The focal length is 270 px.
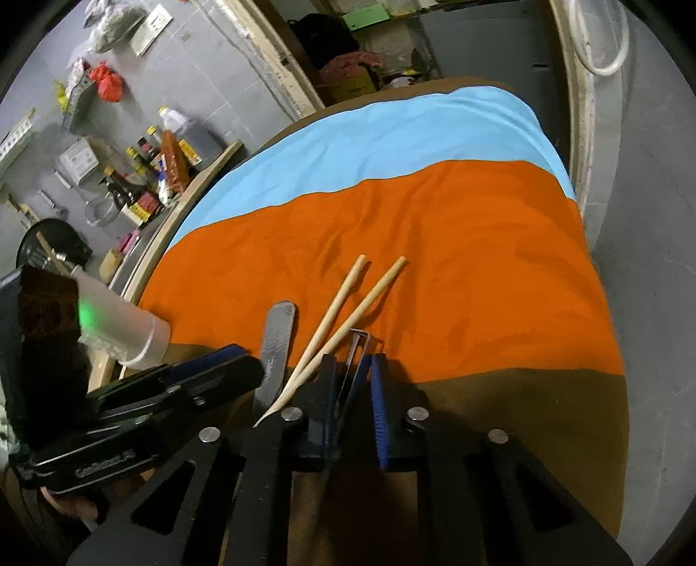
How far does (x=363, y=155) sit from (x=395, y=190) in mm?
66

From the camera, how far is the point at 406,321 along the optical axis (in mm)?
132

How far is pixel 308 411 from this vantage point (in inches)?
3.19

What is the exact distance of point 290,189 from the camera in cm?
25.3

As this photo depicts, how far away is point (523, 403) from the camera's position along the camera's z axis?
0.085 m

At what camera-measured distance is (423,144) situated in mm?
197

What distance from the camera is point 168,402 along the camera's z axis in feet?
0.287

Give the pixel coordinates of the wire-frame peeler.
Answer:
[355, 348]

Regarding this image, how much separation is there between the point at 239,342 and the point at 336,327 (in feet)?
0.253

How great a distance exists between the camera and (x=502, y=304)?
11.3cm

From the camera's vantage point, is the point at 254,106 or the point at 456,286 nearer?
the point at 456,286

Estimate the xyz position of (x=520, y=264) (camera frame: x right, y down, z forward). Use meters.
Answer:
(0.088, -0.015, 0.118)

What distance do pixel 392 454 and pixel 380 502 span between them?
1.91 inches

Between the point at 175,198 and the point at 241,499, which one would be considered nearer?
the point at 241,499

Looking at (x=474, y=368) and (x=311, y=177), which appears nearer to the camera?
(x=474, y=368)

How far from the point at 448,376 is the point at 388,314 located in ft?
0.152

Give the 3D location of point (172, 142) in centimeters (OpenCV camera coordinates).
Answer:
(-49.6, -42.5, 53.8)

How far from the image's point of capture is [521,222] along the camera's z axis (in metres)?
0.128
